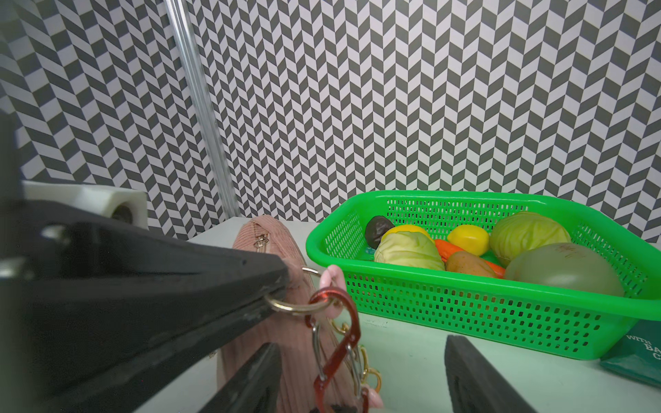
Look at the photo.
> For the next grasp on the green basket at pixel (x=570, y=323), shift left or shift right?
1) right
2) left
1) right
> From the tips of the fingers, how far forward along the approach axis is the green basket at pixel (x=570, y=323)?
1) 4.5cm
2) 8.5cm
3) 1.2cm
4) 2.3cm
2) 8.5cm
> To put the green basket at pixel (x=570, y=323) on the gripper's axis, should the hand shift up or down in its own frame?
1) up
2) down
2) down
